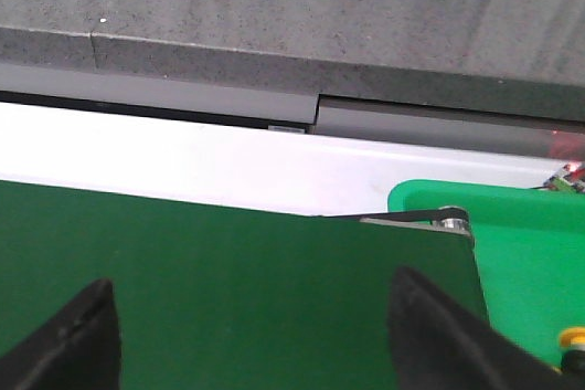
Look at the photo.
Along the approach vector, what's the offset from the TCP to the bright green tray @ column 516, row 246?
around 12.5 inches

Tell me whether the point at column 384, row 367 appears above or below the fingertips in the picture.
below

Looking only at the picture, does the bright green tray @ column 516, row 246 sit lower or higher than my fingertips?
higher

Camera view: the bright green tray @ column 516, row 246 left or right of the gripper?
right

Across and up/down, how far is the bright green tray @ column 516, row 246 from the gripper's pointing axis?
8.8 inches to the right, then 6.2 inches down

